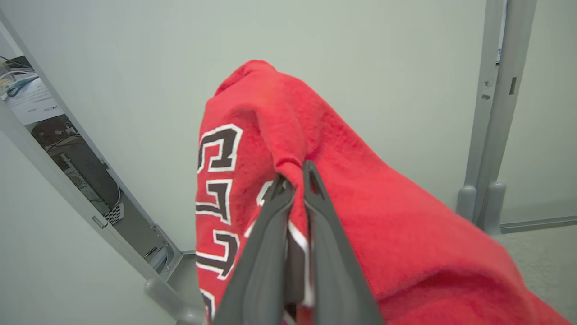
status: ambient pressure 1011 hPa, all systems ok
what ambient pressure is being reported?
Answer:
the reported ambient pressure is 1011 hPa.
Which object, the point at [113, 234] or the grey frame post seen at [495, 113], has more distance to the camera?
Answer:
The point at [113, 234]
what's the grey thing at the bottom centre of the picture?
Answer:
it's a gripper with two grey fingers pinching something.
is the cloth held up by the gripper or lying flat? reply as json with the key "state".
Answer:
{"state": "held up"}
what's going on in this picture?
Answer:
a gripper is holding up a piece of red fabric with white and black lettering, in front of pale panels with grey metal frames.
